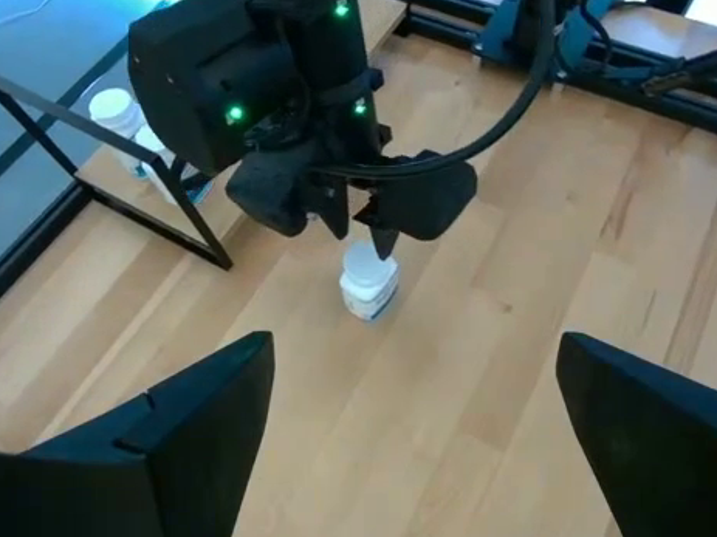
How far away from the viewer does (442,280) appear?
1.659 feet

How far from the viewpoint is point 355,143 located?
323 millimetres

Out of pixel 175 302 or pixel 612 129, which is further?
pixel 612 129

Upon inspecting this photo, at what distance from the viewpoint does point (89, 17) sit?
2116 mm

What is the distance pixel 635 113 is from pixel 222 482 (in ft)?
2.127

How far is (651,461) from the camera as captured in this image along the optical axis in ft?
0.244

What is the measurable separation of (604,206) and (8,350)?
63.6 cm

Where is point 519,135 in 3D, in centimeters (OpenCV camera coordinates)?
(18.8, -15.5, 58.2)

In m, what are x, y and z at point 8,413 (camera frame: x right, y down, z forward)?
(-0.335, 0.140, 0.480)

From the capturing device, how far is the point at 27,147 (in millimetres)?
1814

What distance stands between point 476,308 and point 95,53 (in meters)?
2.113

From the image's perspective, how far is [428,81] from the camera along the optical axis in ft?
2.076

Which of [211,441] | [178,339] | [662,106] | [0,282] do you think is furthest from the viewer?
[662,106]

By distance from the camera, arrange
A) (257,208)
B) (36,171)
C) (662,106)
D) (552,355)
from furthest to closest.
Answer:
(36,171) > (662,106) > (552,355) > (257,208)

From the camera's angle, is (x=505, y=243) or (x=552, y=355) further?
(x=505, y=243)

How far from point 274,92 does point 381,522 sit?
1.124 ft

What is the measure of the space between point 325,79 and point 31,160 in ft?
6.220

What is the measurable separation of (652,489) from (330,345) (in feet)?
1.372

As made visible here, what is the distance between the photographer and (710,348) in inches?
17.76

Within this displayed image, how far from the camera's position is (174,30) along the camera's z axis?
21.8 centimetres

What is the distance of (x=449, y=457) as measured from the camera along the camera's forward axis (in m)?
0.428

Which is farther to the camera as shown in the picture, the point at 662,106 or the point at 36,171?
the point at 36,171

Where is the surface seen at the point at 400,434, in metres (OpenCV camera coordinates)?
(0.037, 0.147, 0.441)
